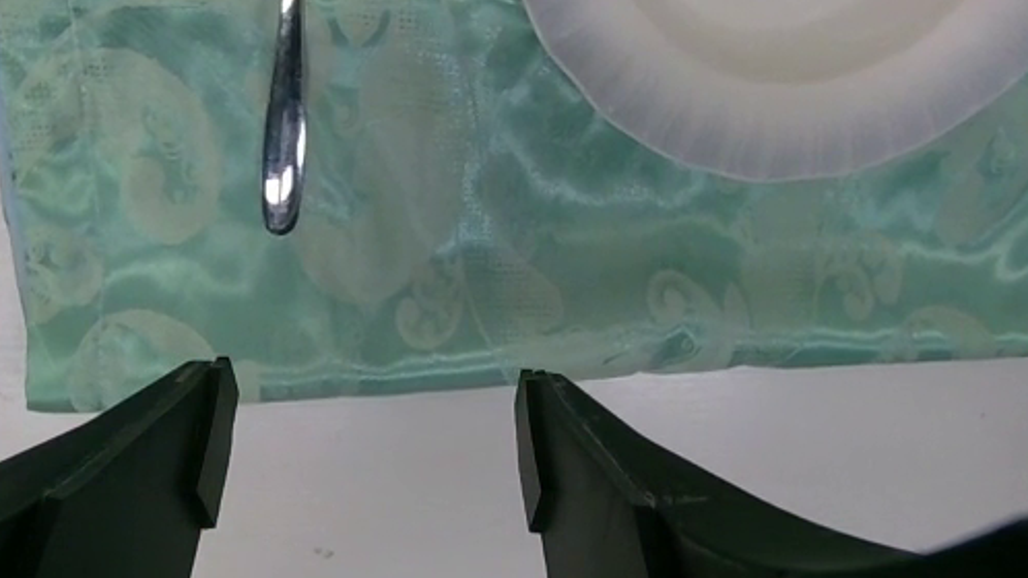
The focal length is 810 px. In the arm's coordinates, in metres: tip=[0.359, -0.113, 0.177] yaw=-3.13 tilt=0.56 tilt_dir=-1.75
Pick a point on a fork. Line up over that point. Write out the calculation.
Fork: pixel (285, 137)
Going straight down, the gripper lands at: (338, 196)
Error right in the picture ≈ -0.019 m
Error up in the picture ≈ 0.022 m
Picture right, in the arm's axes = (cos(yaw), sin(yaw)) = (cos(-3.13), sin(-3.13)) = (-1.000, -0.012)
Picture up, in the arm's axes = (-sin(yaw), cos(yaw)) = (0.012, -1.000)
Move = error right × picture right + error up × picture up = -0.019 × (-1.000, -0.012) + 0.022 × (0.012, -1.000) = (0.019, -0.022) m
Target = tip + move = (0.359, -0.113) + (0.019, -0.022) = (0.378, -0.135) m
Length of the move = √(0.019² + (-0.022)²) = 0.029 m
Lined up before the move (within 0.02 m)? 0.029 ≥ 0.02, so no
